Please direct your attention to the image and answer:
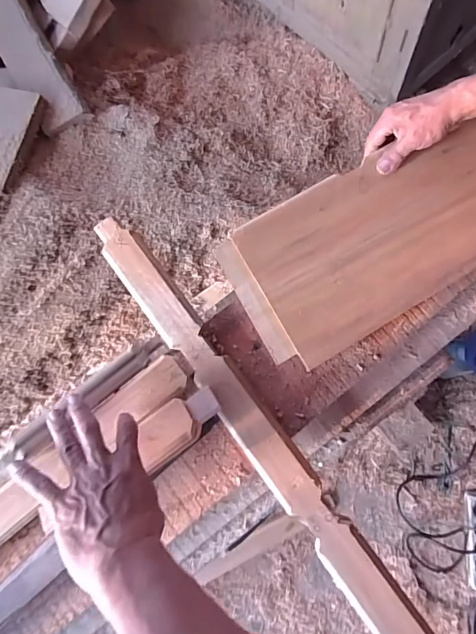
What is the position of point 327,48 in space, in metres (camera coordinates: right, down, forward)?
(0.264, -0.798, 1.030)

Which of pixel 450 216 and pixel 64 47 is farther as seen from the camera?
pixel 64 47

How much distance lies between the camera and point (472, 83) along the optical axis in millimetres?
390

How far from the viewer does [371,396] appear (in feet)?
1.81

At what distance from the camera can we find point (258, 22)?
1219 mm

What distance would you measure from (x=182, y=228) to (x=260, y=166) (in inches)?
12.07

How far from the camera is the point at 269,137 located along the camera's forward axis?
1122mm

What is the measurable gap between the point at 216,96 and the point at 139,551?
117.4 centimetres

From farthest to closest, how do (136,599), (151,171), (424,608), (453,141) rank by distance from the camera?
(424,608)
(151,171)
(453,141)
(136,599)

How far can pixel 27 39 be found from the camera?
1053 millimetres

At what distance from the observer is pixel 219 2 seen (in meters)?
1.26

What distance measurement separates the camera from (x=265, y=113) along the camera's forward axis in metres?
1.11

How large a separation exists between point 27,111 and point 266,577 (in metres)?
1.42

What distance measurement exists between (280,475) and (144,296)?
0.27 m

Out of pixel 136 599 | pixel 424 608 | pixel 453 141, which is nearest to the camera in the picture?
pixel 136 599

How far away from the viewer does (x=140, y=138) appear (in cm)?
104.4

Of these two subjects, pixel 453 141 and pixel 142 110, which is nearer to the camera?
pixel 453 141

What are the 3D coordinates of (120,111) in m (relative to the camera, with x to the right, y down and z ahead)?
(-0.327, -0.587, 1.057)

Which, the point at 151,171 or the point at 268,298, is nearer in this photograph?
the point at 268,298

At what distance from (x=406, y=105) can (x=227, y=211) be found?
0.62 m

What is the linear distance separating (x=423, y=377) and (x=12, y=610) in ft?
1.84

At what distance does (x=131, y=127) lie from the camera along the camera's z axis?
105.0 centimetres

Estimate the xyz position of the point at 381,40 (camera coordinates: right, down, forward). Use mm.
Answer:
(351, -677, 837)
